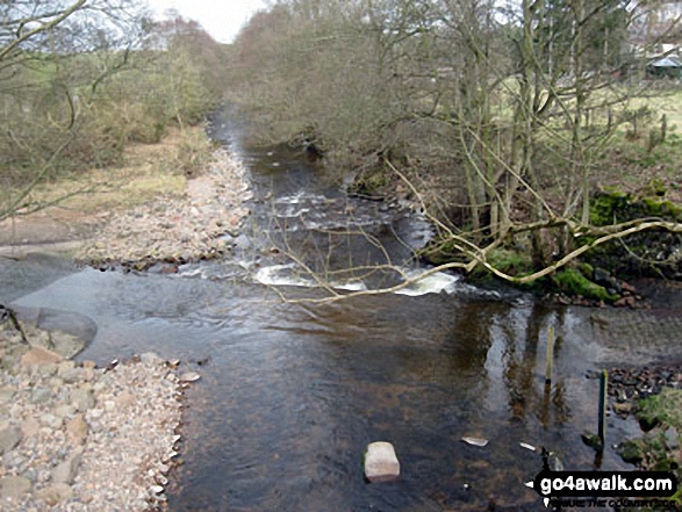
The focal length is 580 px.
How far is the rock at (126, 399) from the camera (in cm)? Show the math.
Opposite edges: (115, 400), (136, 400)
Actual size ≈ 32.3 cm
Size in pixels = 136 - 115 = 21 px
Distance from the camera = focal length · actual size / size in pixels = 580 · 32.3 / 21 = 892.1 cm
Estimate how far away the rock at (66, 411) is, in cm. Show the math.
Opposite edges: (55, 414), (75, 408)
Actual size ≈ 29.9 cm
Size in pixels = √((75 - 55)² + (414 - 408)²) = 21 px
Distance from the camera = focal length · actual size / size in pixels = 580 · 29.9 / 21 = 825.8 cm
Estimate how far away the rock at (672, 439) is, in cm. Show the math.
Opposite edges: (673, 427), (673, 448)
Actual size ≈ 27.2 cm
Size in pixels = 448 - 427 = 21 px
Distance from the camera = focal length · actual size / size in pixels = 580 · 27.2 / 21 = 751.2 cm
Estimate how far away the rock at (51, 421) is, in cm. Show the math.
Opposite edges: (40, 416), (62, 423)
Actual size ≈ 32.8 cm
Size in pixels = √((62 - 40)² + (423 - 416)²) = 23 px
Distance from the camera = focal length · actual size / size in pixels = 580 · 32.8 / 23 = 827.1 cm
